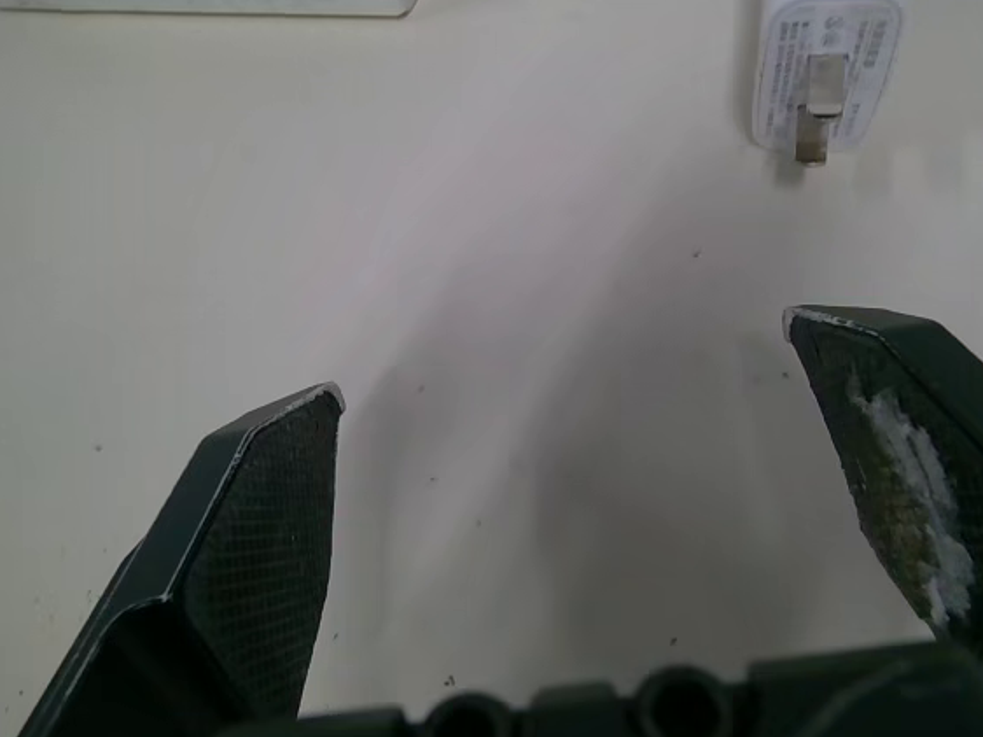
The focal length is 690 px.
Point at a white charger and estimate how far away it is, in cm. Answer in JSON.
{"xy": [833, 6], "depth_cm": 11.3}
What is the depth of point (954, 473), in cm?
6.4
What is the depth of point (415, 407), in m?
0.131
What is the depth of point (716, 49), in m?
0.152
